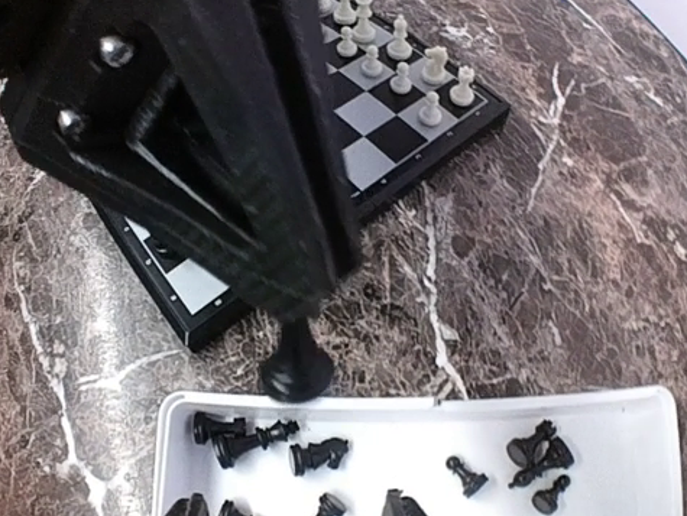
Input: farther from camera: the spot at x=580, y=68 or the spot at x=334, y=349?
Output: The spot at x=580, y=68, by depth.
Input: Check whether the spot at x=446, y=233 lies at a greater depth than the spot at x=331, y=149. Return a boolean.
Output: True
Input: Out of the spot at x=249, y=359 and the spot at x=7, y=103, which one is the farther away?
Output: The spot at x=249, y=359 is farther.
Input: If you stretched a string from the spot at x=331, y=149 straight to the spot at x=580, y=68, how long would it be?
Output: That's roughly 39 cm.
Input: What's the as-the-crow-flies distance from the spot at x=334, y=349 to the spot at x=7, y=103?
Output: roughly 22 cm
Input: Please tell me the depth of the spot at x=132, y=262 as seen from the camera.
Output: Around 29 cm.
